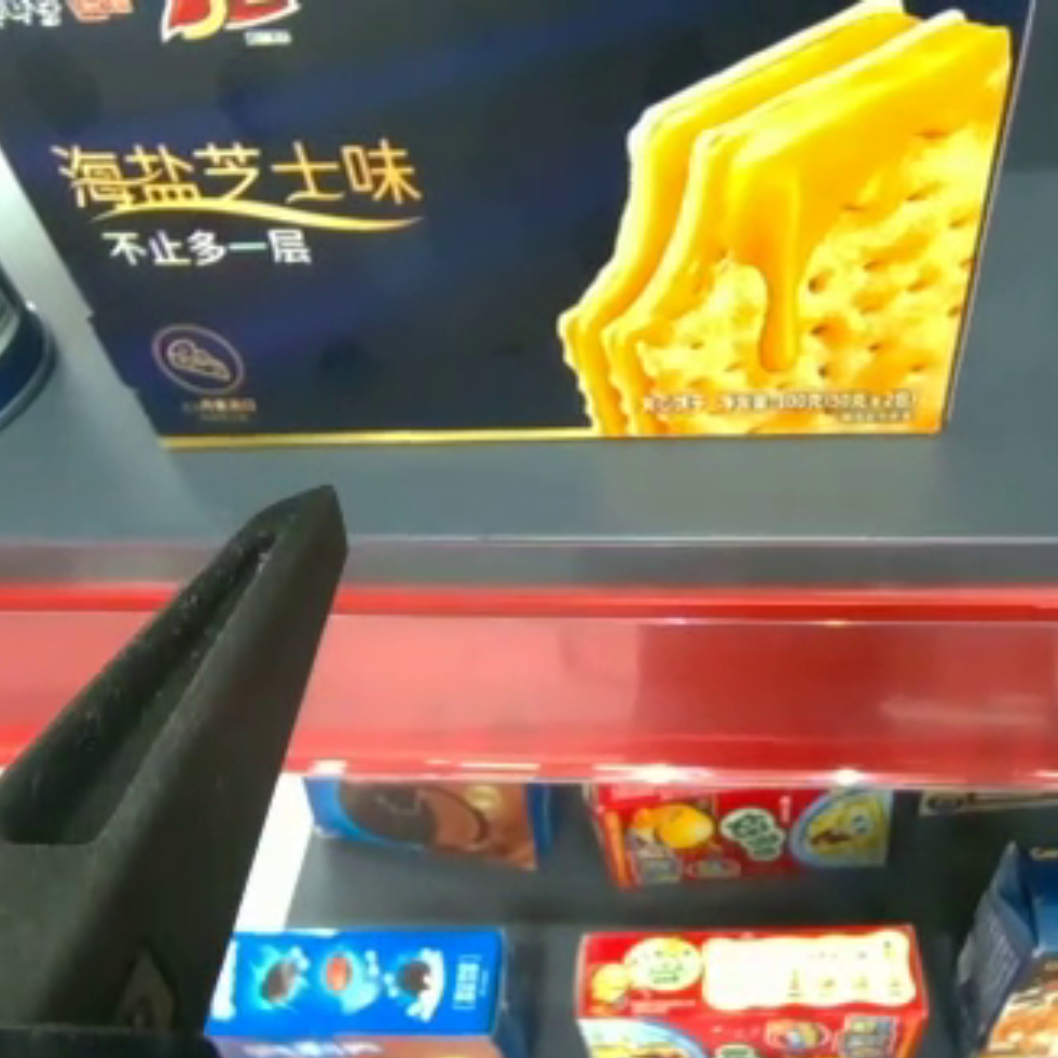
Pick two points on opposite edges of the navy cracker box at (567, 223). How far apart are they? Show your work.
Actual size ≈ 16.6 cm
Edge pixels: (43, 223), (985, 223)
Apparent size = 985 - 43 = 942 px
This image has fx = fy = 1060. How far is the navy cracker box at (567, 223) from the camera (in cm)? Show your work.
Distance from the camera = focal length * actual size / apparent size = 1060 * 16.6 / 942 = 18.7 cm
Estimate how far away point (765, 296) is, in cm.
18.4
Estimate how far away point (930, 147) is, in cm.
16.0
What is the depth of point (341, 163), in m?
0.172
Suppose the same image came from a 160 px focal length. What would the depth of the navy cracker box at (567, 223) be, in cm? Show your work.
Distance from the camera = focal length * actual size / apparent size = 160 * 16.6 / 942 = 2.8 cm
